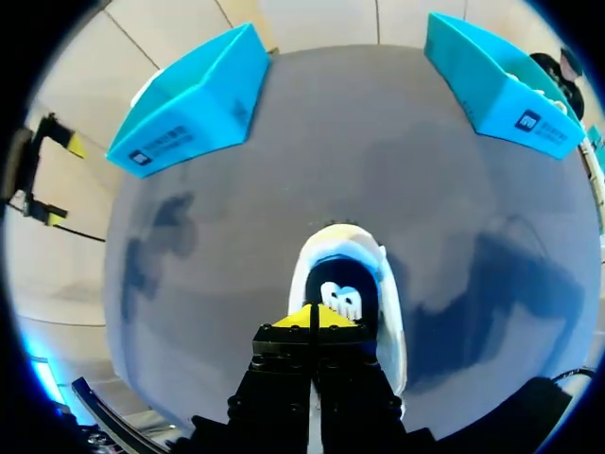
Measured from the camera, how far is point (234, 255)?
0.261m

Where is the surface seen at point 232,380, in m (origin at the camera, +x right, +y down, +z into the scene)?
(-0.126, 0.222, 0.218)

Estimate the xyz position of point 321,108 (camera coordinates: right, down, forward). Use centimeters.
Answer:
(1.1, -21.2, 29.2)

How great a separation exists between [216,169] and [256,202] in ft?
0.380

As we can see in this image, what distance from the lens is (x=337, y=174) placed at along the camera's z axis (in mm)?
258

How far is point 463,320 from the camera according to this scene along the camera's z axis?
0.184 meters

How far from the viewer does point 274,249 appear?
0.252 meters

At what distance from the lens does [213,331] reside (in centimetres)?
24.2

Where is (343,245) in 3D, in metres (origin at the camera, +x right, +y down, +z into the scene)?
(0.016, 0.007, 0.115)

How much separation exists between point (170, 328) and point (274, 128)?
0.401m

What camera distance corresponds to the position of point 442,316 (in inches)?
7.57

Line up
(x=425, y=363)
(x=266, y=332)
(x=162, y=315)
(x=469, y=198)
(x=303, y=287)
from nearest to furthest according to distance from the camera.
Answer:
(x=266, y=332) → (x=303, y=287) → (x=425, y=363) → (x=469, y=198) → (x=162, y=315)

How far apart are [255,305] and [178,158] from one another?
33.5cm

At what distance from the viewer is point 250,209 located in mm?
272

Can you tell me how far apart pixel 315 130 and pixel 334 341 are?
29.4cm

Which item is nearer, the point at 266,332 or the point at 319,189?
the point at 266,332

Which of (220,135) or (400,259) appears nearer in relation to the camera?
(400,259)

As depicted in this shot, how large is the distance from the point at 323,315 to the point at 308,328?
16mm

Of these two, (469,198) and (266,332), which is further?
(469,198)

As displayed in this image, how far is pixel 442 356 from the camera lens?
0.179 meters

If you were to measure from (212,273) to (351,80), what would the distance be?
0.420m

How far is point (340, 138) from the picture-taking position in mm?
271

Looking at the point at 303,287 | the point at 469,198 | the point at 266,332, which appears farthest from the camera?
the point at 469,198
